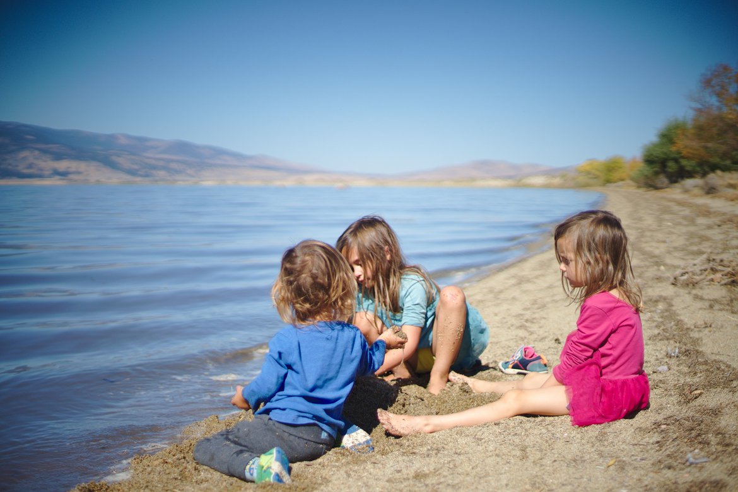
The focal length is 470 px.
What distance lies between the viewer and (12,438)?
288 cm

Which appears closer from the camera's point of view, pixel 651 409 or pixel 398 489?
pixel 398 489

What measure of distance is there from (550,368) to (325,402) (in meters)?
1.91

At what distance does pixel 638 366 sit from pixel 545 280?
4.13 meters

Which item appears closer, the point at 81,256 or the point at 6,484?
the point at 6,484

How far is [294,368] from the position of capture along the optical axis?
7.25 feet

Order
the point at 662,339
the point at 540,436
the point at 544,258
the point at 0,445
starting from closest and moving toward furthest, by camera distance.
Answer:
1. the point at 540,436
2. the point at 0,445
3. the point at 662,339
4. the point at 544,258

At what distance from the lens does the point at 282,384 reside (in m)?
2.26

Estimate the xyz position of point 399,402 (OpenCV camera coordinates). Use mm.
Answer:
(189, 968, 2891)

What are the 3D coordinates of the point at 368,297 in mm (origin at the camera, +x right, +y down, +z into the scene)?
(-2, 330, 2992)

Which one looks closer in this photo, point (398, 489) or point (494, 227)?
point (398, 489)

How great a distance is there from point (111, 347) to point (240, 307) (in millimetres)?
1700

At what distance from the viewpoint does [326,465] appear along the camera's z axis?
2193 mm

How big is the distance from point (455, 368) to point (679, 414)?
1.46 metres

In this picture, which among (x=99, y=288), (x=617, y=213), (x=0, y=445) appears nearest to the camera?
(x=0, y=445)

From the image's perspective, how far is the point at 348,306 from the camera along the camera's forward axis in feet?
7.80

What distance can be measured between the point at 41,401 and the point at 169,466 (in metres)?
1.77

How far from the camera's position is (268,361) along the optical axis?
87.3 inches

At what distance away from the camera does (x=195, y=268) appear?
8.44m

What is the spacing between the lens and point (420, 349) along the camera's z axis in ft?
10.5

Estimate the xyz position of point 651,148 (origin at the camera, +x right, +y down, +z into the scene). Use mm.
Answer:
(16184, -5557, 26828)

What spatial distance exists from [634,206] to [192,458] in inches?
712

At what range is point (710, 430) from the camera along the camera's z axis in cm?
201
